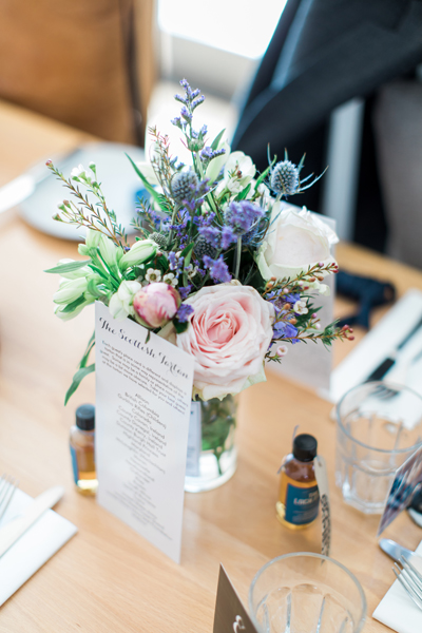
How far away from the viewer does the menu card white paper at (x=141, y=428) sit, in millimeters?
~761 mm

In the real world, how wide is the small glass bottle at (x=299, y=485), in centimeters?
~3.4 cm

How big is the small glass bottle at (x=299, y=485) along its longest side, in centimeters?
~8.8 cm

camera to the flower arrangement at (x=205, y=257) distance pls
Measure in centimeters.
~67.4 cm

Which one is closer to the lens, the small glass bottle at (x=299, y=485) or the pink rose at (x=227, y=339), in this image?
the pink rose

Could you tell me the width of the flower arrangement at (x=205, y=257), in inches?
~10.8 in

